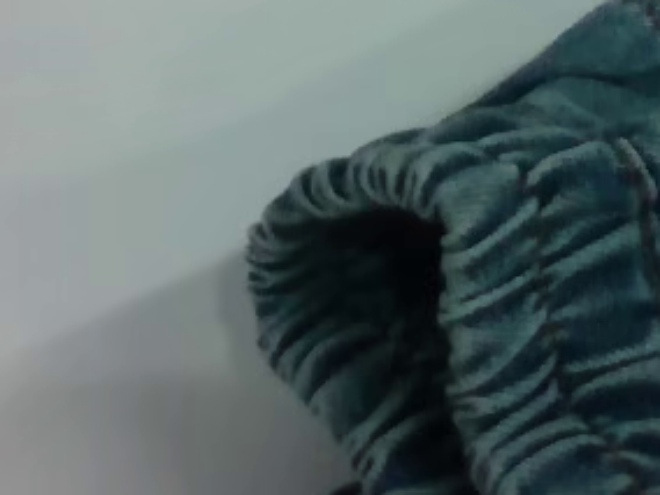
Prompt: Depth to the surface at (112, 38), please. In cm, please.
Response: 29.8 centimetres.

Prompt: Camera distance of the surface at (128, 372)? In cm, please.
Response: 26.0 centimetres.

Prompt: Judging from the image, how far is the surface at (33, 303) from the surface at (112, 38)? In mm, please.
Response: 64 millimetres.

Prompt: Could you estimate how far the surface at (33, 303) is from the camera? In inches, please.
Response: 10.5 inches.

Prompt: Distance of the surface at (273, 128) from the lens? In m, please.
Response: 0.287 metres.

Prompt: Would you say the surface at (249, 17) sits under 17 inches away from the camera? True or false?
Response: True.

